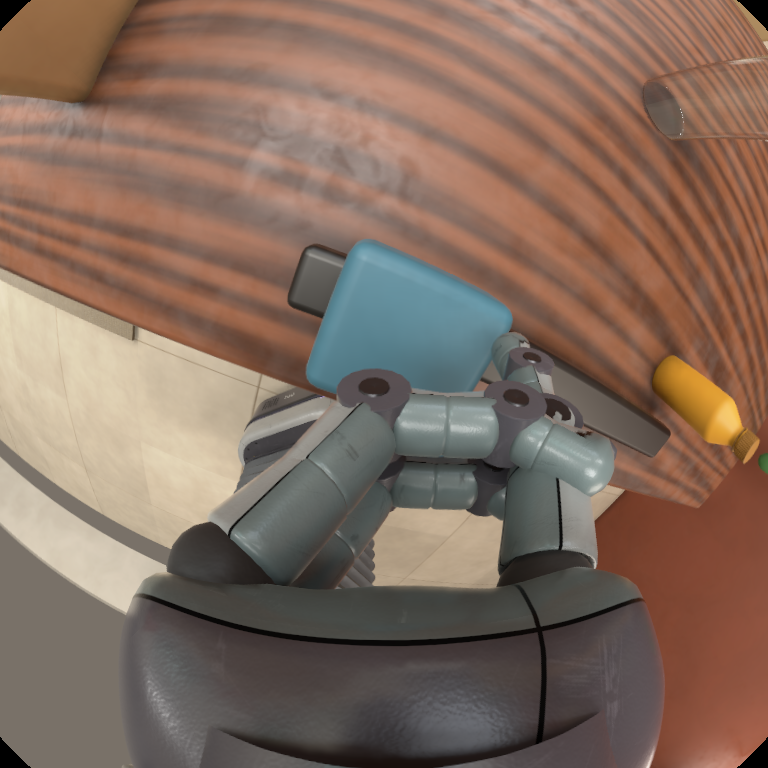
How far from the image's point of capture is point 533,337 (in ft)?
0.919

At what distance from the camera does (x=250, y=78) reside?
15.5 cm

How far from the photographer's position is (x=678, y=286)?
246mm

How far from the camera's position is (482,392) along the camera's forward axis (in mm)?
75

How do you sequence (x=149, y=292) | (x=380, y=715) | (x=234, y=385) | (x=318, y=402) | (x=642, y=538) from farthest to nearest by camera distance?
1. (x=642, y=538)
2. (x=234, y=385)
3. (x=318, y=402)
4. (x=149, y=292)
5. (x=380, y=715)

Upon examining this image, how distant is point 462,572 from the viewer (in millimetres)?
1936

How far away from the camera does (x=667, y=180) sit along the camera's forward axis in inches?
7.36

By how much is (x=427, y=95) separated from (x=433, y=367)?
0.219m

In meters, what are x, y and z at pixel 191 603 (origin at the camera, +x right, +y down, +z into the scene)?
(-0.023, 0.026, 0.026)

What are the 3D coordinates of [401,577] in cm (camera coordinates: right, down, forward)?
(12.3, 136.1, 192.4)

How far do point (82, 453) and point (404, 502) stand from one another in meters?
2.378

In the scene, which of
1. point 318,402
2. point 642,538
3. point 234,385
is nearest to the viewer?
point 318,402

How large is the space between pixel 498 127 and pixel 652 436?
15.49 inches

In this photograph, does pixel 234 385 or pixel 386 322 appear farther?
pixel 234 385

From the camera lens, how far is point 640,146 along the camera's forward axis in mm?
174

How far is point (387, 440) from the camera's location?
6.5cm

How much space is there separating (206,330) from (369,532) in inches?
10.67

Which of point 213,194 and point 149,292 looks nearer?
point 213,194

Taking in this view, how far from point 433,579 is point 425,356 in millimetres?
2326

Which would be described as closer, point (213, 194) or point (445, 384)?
point (445, 384)

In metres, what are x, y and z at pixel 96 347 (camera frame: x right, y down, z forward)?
(-1.323, -0.168, 1.013)

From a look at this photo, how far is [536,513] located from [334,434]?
0.044m

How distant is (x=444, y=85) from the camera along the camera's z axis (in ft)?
0.550
